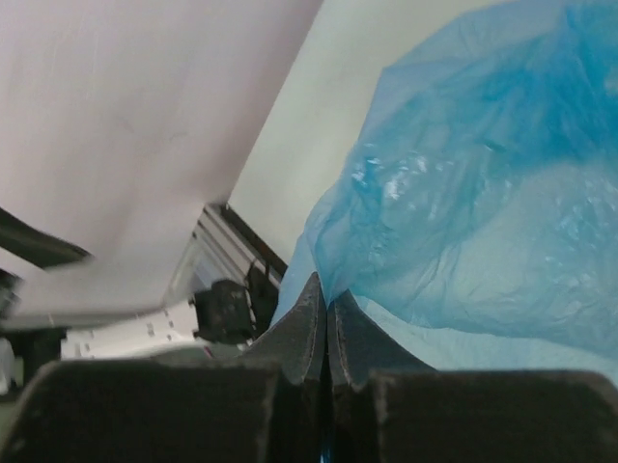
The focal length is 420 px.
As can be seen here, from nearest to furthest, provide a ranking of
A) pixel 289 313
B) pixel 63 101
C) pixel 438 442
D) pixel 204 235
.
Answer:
pixel 438 442, pixel 289 313, pixel 63 101, pixel 204 235

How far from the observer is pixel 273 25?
0.76m

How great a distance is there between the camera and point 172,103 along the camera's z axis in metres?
0.73

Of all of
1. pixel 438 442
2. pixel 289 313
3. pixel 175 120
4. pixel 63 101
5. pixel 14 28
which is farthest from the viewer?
pixel 175 120

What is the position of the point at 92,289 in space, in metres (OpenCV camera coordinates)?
(-0.426, 0.115, 0.839)

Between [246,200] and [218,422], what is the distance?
77.8 centimetres

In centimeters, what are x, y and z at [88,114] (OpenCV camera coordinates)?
(-34.4, -18.4, 66.6)

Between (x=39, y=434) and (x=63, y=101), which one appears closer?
(x=39, y=434)

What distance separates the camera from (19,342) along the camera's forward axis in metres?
0.58

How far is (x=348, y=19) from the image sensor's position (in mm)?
675

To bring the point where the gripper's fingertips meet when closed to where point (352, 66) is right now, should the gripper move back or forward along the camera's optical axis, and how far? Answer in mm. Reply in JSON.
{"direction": "forward", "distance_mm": 507}

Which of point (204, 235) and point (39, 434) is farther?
point (204, 235)

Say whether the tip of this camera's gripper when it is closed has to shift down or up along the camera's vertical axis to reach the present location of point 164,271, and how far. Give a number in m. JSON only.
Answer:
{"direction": "down", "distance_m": 0.070}

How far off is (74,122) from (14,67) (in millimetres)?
103

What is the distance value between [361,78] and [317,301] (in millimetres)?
595

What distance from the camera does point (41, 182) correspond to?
0.68 meters

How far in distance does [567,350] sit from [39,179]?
29.90 inches

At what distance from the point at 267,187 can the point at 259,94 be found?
7.87 inches

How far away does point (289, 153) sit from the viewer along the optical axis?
2.398 feet

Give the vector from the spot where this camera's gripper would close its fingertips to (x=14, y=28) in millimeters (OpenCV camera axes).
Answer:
(-392, -283, 411)

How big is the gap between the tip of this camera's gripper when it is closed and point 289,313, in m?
0.05

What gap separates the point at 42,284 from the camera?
2.535 feet

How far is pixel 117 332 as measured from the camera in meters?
0.58

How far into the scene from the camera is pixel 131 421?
31 millimetres

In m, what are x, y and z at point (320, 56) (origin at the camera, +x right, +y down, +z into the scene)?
(0.020, -0.300, 0.711)

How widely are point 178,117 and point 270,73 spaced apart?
0.649ft
